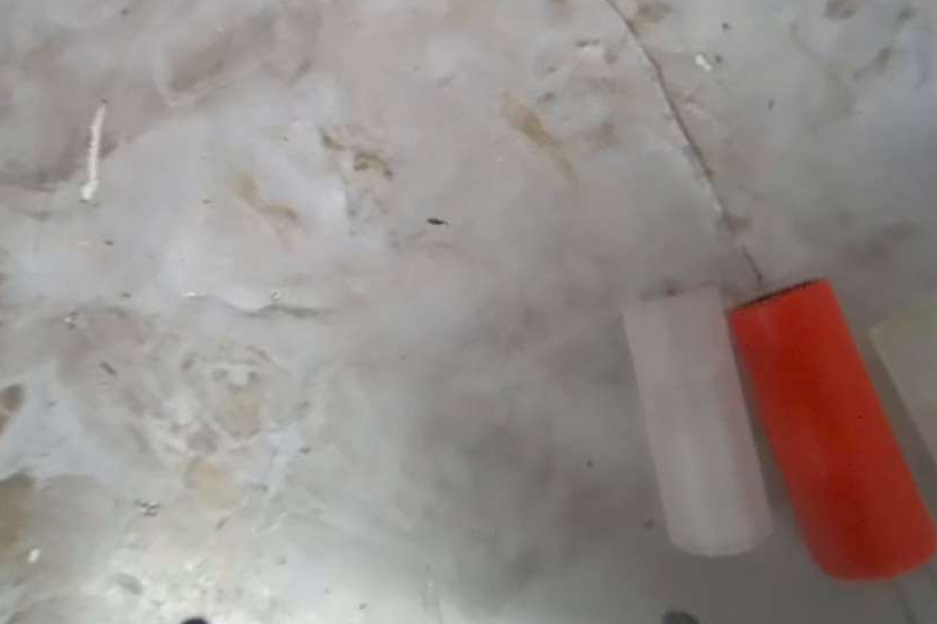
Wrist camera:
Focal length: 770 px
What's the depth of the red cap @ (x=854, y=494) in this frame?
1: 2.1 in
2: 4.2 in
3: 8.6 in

2

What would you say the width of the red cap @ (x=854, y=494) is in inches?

0.6 in

